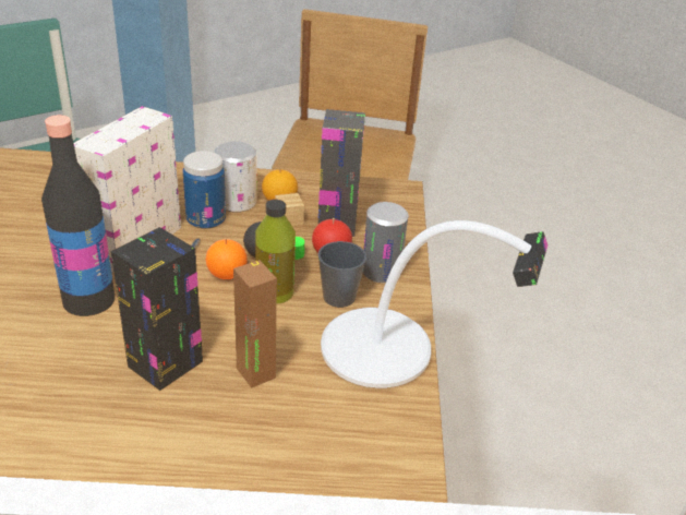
Q1. Of the box at x=340, y=166 and the surface at x=91, y=267, is the latter farther from the camera?
A1. nope

Q2. does the jar at x=204, y=190 sit closer to the lens than the surface at x=500, y=371 does
A2. yep

Q3. How far off is the surface at x=465, y=323 from whoever took this picture (centimetres)? Answer in a sentence.
A3. The estimated depth of the surface at x=465, y=323 from the camera is 262 centimeters.

Q4. Which is the closer of the two, the surface at x=101, y=263 or the surface at x=661, y=416? Answer in a sentence.
A4. Between the surface at x=661, y=416 and the surface at x=101, y=263, the nearer to the camera turns out to be the surface at x=101, y=263.

